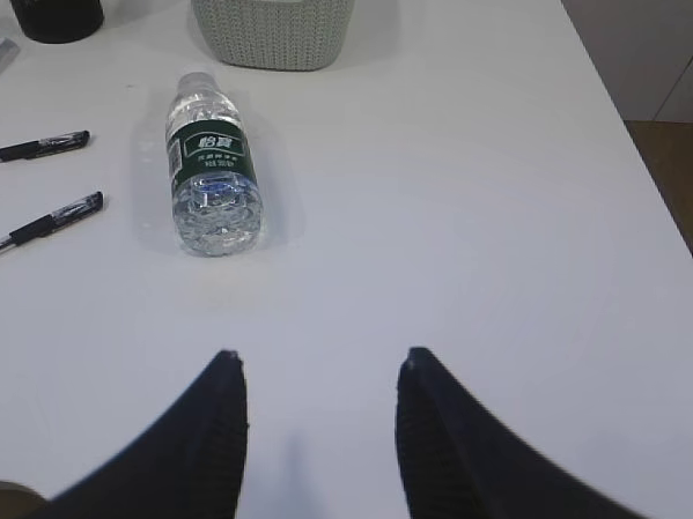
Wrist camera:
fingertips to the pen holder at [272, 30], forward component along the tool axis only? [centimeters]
42.9
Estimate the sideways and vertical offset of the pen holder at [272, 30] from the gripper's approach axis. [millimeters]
left 33; up 40
